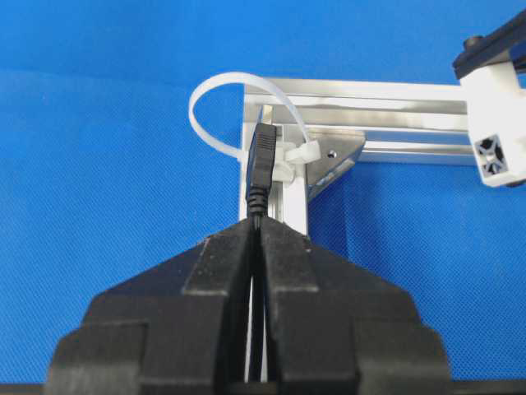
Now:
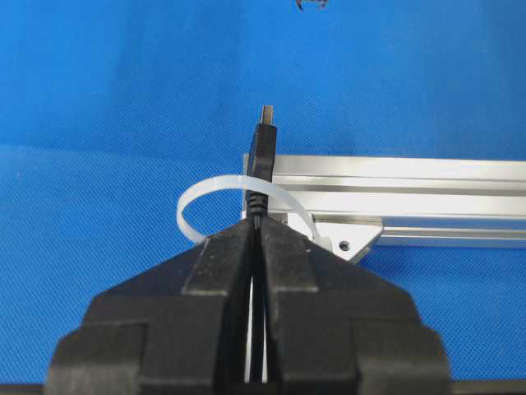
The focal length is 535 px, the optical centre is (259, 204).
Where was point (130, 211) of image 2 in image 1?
[144, 130]
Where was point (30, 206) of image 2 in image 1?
[56, 123]
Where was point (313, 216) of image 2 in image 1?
[307, 129]
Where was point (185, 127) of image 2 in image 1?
[192, 59]
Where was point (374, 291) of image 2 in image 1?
on the gripper
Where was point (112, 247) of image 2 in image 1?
[129, 158]
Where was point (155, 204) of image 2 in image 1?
[167, 124]
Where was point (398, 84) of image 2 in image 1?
[384, 27]
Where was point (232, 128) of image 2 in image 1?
[234, 62]
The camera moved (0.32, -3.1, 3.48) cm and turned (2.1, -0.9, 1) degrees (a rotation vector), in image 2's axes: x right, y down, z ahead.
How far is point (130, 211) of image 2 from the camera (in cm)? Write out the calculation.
Match in image 1: (144, 130)
Lens distortion: small
Without the rotation = (144, 130) rotated by (-2.1, 0.9, -1) degrees = (152, 152)
Disparity in y = 152 - 211 = -59 px
Pixels from centre = 152 - 204 = -52 px
Depth = (focal length * move down - pixels from centre * move ahead) / disparity = (535 * (-3.1) - (-52) * 3.48) / (-59) = (-1658.5 - (-180.96)) / (-59) = -1477.54 / (-59) = 25.0 cm
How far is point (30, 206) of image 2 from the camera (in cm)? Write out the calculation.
Match in image 1: (56, 123)
Lens distortion: small
Without the rotation = (56, 123) rotated by (-2.1, 0.9, -1) degrees = (65, 147)
Disparity in y = 147 - 206 = -59 px
Pixels from centre = 147 - 204 = -57 px
Depth = (focal length * move down - pixels from centre * move ahead) / disparity = (535 * (-3.1) - (-57) * 3.48) / (-59) = (-1658.5 - (-198.36)) / (-59) = -1460.14 / (-59) = 24.7 cm
